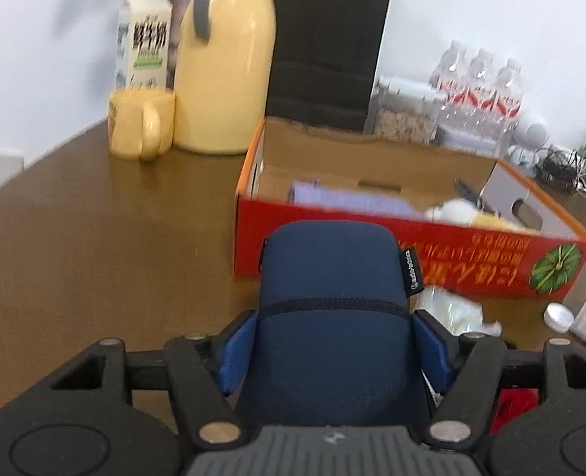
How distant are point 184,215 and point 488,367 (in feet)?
1.113

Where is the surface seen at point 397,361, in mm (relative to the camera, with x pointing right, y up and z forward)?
(34, -41, 124)

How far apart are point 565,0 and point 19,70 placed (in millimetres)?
1250

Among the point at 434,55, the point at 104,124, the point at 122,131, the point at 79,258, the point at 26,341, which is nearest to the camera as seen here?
the point at 26,341

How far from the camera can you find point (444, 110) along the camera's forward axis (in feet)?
2.207

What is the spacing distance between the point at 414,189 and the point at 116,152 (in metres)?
0.407

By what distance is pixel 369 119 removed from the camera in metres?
0.666

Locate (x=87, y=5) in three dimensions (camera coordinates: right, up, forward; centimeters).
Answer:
(-45.6, 48.3, 64.8)

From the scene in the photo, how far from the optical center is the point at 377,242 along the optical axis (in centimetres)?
16.9

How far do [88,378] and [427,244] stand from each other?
25.4cm

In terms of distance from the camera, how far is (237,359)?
116 millimetres

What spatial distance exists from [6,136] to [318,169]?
33.92 inches

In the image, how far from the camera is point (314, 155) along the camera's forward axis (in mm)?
484

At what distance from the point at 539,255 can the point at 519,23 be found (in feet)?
1.971

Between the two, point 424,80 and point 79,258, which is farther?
point 424,80

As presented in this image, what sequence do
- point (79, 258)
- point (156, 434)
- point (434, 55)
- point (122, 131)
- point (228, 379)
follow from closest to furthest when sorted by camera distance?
1. point (156, 434)
2. point (228, 379)
3. point (79, 258)
4. point (122, 131)
5. point (434, 55)

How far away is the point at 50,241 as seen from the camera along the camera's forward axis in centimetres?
30.7

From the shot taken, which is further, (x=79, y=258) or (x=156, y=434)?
(x=79, y=258)

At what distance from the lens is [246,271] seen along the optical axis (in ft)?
0.986

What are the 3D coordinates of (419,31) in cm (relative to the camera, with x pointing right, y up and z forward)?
(23.5, 39.5, 65.2)

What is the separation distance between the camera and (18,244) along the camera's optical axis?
295 millimetres

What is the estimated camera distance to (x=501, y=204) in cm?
45.8

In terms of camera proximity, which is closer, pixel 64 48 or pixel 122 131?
pixel 122 131
